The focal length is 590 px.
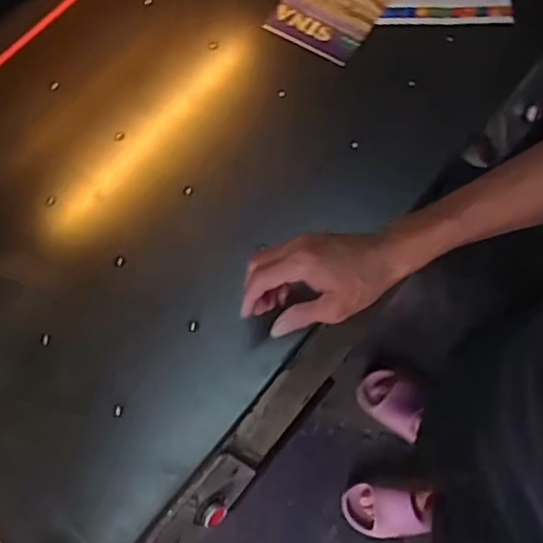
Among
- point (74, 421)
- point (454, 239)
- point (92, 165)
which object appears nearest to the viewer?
point (454, 239)

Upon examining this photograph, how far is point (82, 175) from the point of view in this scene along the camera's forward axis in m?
0.73

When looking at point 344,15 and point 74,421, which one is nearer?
point 74,421

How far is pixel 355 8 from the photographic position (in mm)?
771

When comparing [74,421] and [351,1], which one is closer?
[74,421]

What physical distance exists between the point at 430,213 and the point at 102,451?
409 millimetres

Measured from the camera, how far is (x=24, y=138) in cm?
76.9

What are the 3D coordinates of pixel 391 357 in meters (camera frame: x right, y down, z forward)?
(0.297, 0.205, 1.468)

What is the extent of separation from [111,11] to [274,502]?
1.11 metres

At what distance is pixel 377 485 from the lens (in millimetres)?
1404

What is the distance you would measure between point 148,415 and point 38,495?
0.13 meters

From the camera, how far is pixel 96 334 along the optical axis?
654 millimetres

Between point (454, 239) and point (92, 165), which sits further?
point (92, 165)

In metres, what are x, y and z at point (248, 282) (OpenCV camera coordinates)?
(-0.021, 0.008, 0.539)

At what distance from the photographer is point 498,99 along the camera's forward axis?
76.9cm

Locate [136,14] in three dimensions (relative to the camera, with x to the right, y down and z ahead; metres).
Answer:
(-0.186, -0.357, 0.800)

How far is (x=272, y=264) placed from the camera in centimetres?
52.5

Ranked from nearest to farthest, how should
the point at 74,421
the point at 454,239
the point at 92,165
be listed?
the point at 454,239 < the point at 74,421 < the point at 92,165

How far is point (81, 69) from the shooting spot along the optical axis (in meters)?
0.77

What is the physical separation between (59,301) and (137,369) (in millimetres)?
119

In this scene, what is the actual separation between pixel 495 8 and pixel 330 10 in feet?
0.71

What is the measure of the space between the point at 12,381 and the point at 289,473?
908 mm

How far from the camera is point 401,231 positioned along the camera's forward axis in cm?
52.7
